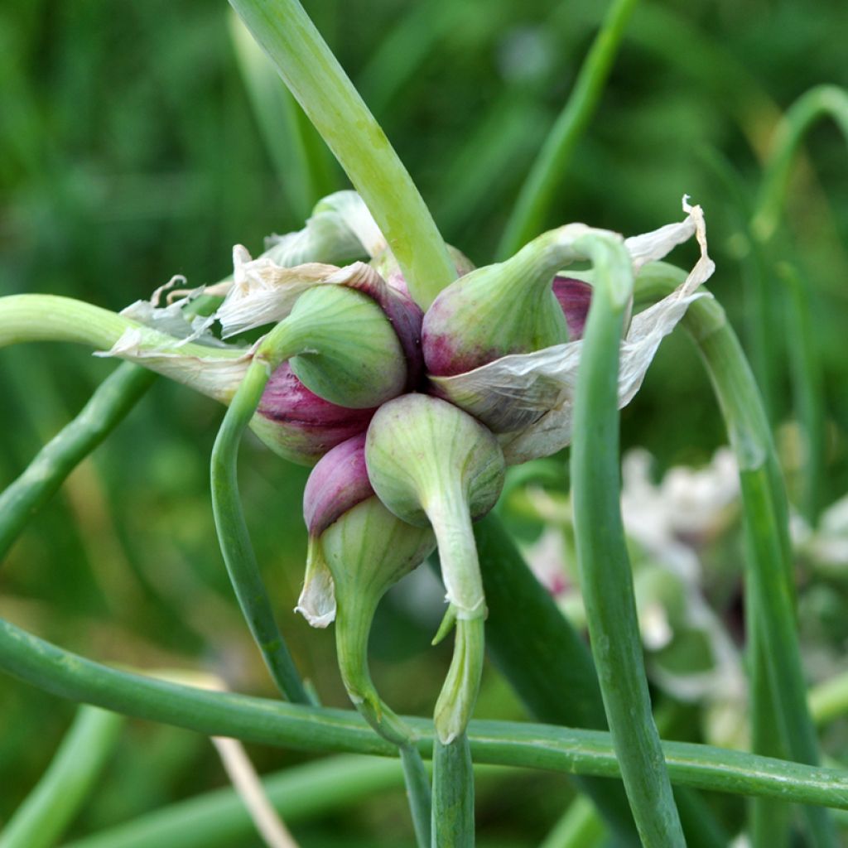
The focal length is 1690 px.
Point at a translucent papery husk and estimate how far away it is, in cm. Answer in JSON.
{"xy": [554, 369], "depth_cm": 17.5}
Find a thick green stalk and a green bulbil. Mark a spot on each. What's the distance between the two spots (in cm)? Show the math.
Thick green stalk: at (762, 540), depth ~ 21.6 cm
Green bulbil: at (442, 498), depth ~ 16.6 cm
Difference in the image plane ~ 4.2 cm
Depth difference = 21.6 - 16.6 = 5.0 cm
Distance = sqrt(difference in the image plane**2 + depth difference**2) = sqrt(4.2**2 + 5.0**2) = 6.5 cm
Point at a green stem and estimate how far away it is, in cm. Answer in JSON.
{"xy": [613, 555], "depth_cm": 15.2}
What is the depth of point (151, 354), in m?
0.181
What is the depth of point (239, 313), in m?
0.182
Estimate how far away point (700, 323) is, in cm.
20.3
